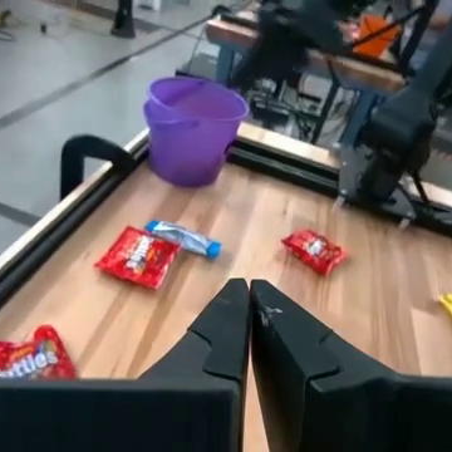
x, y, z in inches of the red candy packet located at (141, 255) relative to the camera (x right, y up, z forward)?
[-3.2, -1.1, 17.8]
